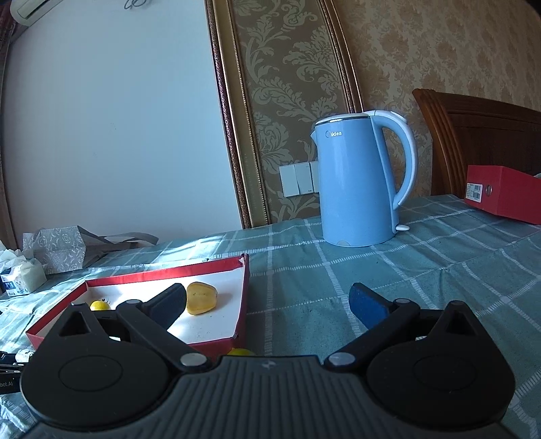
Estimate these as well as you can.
Prompt: The tray near (168, 274) or the spot at (197, 130), farther from camera? Return JSON.
Response: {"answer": "spot at (197, 130)"}

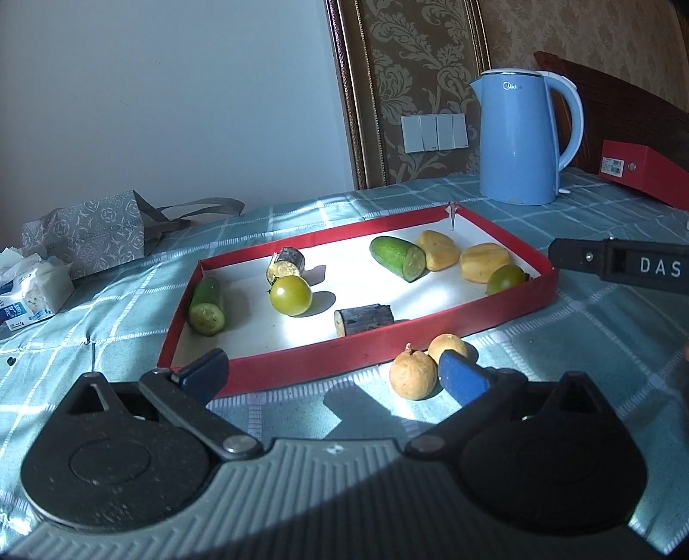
Prompt: The red tray near (302, 366) or the blue kettle near (517, 142), farther from camera? Return JSON.
Response: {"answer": "blue kettle"}

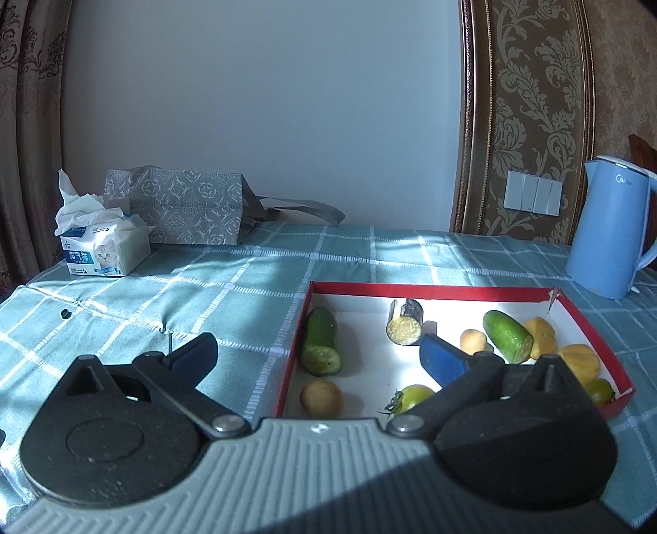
Prompt: The tabletop near (230, 288) or the spot at (184, 361), farther from camera? Return JSON.
Response: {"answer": "tabletop near (230, 288)"}

